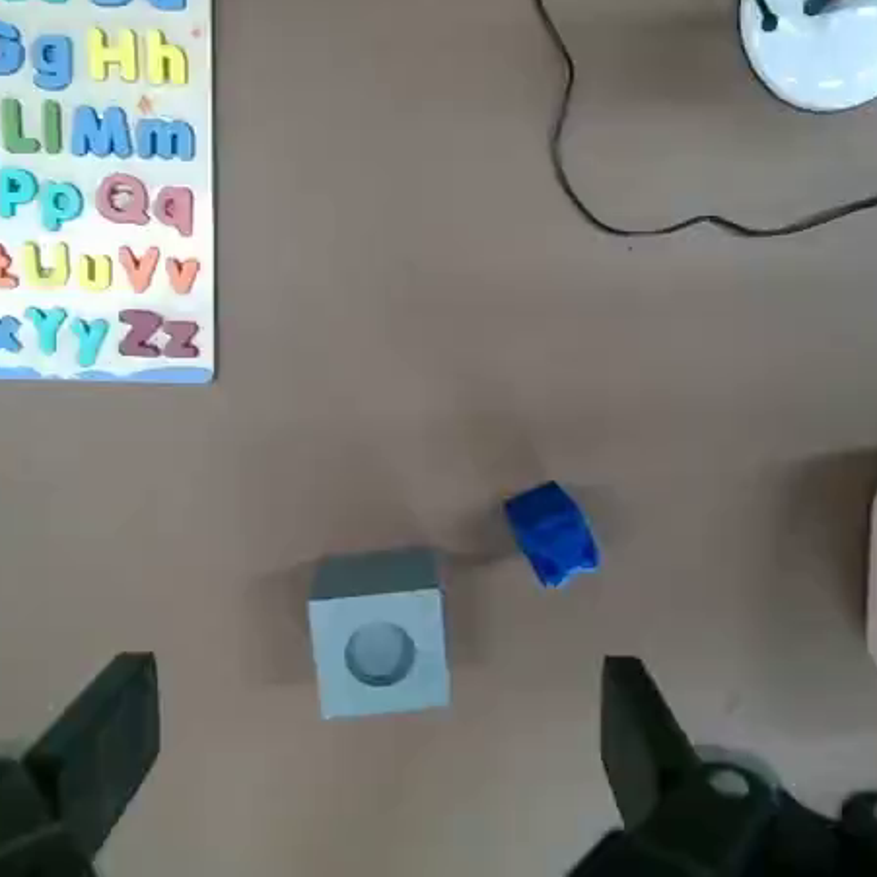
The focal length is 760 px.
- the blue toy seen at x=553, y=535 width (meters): 0.048
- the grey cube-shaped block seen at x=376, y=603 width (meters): 0.091
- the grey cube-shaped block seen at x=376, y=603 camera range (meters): 0.510
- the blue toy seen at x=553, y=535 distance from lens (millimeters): 519
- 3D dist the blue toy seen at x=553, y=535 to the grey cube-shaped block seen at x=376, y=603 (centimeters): 12.9
